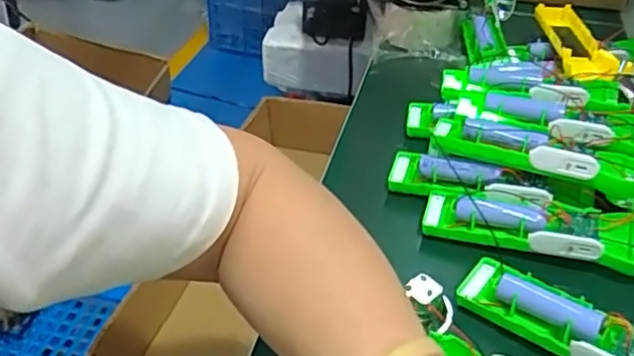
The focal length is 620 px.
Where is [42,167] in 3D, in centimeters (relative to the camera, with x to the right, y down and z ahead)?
(-9.8, -0.4, 23.4)

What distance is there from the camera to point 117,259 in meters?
0.27

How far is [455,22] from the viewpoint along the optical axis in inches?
27.24

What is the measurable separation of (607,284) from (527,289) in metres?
0.09

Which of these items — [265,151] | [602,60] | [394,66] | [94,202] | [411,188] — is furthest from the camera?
[394,66]

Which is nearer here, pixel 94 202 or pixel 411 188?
pixel 94 202

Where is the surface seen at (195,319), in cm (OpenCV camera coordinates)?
(-11.4, 13.4, 62.3)

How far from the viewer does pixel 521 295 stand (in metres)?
0.40

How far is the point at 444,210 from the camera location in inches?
19.05

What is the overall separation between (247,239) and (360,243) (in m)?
0.06

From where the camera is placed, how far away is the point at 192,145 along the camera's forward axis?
294mm

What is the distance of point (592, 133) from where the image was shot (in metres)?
0.48

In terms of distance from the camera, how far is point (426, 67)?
2.244 feet

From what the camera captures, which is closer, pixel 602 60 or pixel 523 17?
pixel 602 60

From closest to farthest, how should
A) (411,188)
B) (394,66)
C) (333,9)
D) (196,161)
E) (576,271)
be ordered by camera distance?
(196,161)
(576,271)
(411,188)
(394,66)
(333,9)

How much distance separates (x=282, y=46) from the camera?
1114 millimetres

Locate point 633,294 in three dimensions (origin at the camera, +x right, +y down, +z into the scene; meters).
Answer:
(0.227, 0.083, 0.437)

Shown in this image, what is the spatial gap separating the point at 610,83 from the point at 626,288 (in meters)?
0.21

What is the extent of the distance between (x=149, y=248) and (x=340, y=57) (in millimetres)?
838

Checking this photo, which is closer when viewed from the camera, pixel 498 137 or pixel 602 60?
pixel 498 137

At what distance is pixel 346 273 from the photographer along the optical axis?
293 millimetres

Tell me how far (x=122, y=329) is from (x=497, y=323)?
0.36 meters

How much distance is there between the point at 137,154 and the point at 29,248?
2.17 inches
